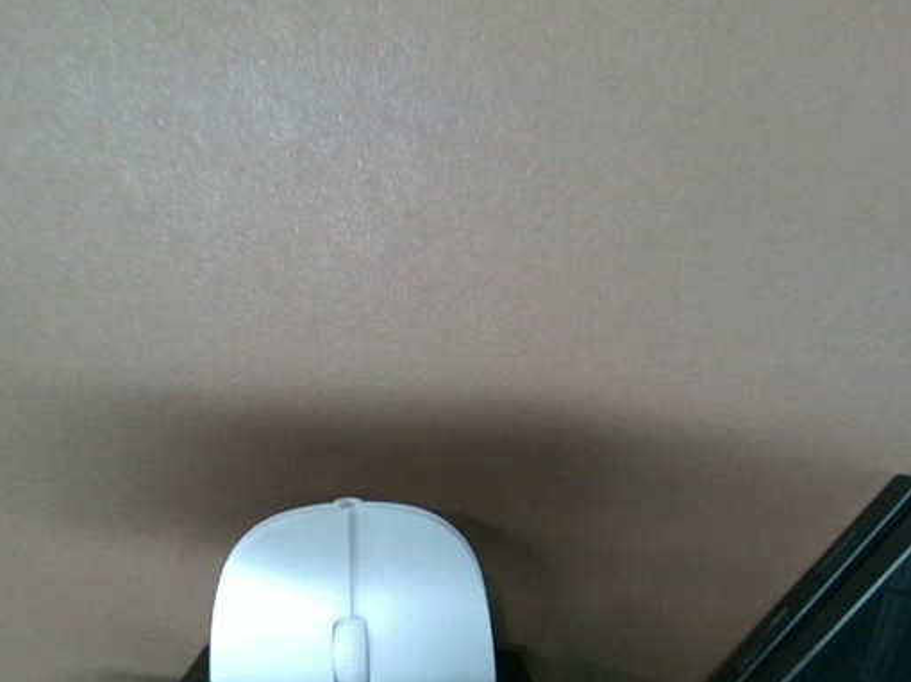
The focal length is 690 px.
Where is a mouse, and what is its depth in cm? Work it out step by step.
Pixel: (352, 677)
Opposite edges: (209, 672), (493, 668)
Apparent size = √((493 − 209)² + (672 − 668)²) = 284 px
Real size ≈ 5.7 cm
Distance from the camera = focal length × real size / apparent size = 690 × 5.7 / 284 = 13.8 cm
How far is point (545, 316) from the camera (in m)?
0.146
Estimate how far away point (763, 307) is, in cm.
14.8
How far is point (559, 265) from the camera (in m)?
0.144
